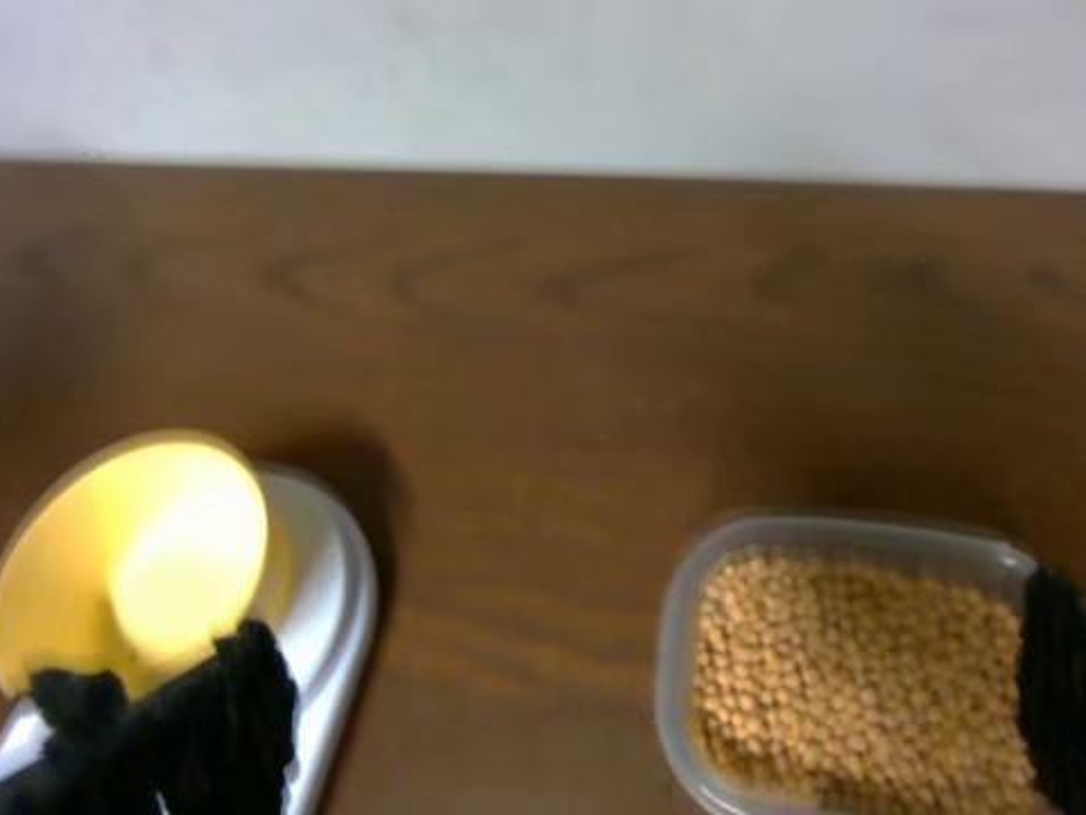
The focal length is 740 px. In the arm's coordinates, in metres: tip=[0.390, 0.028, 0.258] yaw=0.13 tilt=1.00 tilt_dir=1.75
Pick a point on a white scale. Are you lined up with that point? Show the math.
White scale: pixel (326, 630)
Where the gripper would land if lowered straight down: (671, 813)
Error right in the picture ≈ -0.155 m
Error up in the picture ≈ 0.070 m
Picture right, in the arm's axes = (cos(yaw), sin(yaw)) = (cos(0.13), sin(0.13)) = (0.992, 0.130)
Picture up, in the arm's axes = (-sin(yaw), cos(yaw)) = (-0.130, 0.992)
Move = error right * picture right + error up * picture up = -0.155 * (0.992, 0.130) + 0.070 * (-0.130, 0.992) = (-0.163, 0.049) m
New position = tip + move = (0.390, 0.028) + (-0.163, 0.049) = (0.227, 0.077) m
Distance to move = sqrt((-0.163)^2 + 0.049^2) = 0.170 m
Lined up (within 0.02 m)? 0.170 >= 0.02, so no
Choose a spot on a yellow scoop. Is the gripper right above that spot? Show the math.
Yellow scoop: pixel (145, 555)
Where the gripper would land if lowered straight down: (671, 813)
Error right in the picture ≈ -0.247 m
Error up in the picture ≈ 0.101 m
Picture right, in the arm's axes = (cos(yaw), sin(yaw)) = (cos(0.13), sin(0.13)) = (0.992, 0.130)
Picture up, in the arm's axes = (-sin(yaw), cos(yaw)) = (-0.130, 0.992)
Move = error right * picture right + error up * picture up = -0.247 * (0.992, 0.130) + 0.101 * (-0.130, 0.992) = (-0.258, 0.068) m
New position = tip + move = (0.390, 0.028) + (-0.258, 0.068) = (0.132, 0.096) m
Distance to move = sqrt((-0.258)^2 + 0.068^2) = 0.267 m
Lined up (within 0.02 m)? 0.267 >= 0.02, so no
